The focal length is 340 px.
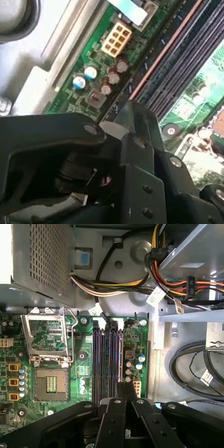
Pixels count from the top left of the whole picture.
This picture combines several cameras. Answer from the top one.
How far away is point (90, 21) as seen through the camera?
21.3cm

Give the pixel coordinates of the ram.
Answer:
[180,29]

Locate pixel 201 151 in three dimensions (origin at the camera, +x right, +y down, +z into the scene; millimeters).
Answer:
(64, 28, 234)

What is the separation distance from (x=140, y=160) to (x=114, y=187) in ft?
0.055

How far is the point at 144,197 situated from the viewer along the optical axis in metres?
0.086

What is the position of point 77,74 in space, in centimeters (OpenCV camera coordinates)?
(-2.2, -2.4, 21.5)

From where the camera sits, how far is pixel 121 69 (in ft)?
0.664

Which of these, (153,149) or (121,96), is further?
(121,96)

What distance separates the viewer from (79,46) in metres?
0.219

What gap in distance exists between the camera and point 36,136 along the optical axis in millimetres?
93

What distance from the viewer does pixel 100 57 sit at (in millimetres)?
211

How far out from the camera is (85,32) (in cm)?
21.6

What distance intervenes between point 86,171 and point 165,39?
0.328 feet

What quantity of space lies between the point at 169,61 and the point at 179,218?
13.1cm

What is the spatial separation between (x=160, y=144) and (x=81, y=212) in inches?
2.35

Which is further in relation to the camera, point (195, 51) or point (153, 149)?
point (195, 51)

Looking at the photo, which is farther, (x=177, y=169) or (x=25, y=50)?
(x=25, y=50)

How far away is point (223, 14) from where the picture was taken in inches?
7.62
